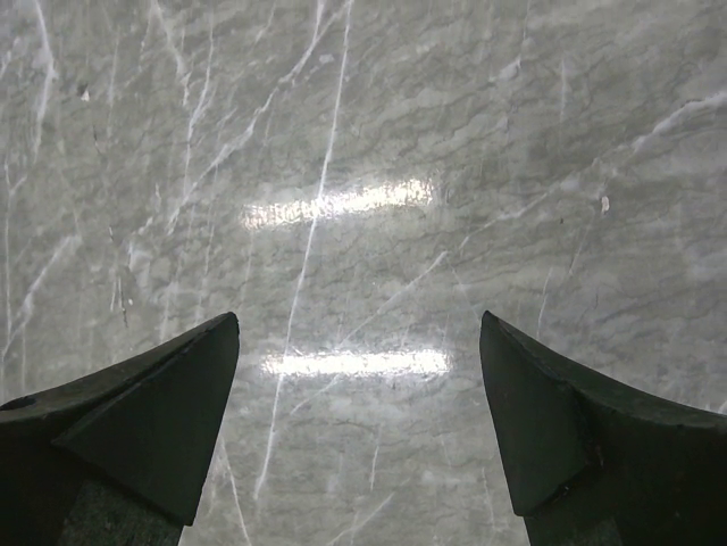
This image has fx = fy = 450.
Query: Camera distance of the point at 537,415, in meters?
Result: About 0.10 m.
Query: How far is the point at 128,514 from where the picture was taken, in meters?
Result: About 0.08 m.
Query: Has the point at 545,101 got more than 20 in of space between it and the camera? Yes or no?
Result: No.
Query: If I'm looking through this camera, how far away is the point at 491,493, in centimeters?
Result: About 26 cm.
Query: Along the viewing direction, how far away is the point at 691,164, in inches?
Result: About 8 in.
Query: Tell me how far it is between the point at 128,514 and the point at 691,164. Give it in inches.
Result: About 10 in.
